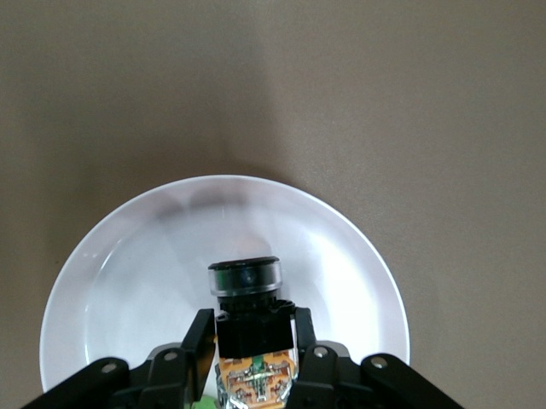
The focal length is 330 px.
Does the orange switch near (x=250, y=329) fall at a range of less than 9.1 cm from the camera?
no
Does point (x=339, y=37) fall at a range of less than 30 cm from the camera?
yes
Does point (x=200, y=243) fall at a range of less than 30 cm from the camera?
yes
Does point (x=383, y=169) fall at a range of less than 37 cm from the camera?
yes
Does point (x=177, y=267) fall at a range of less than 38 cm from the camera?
yes
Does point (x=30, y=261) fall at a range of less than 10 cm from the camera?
no
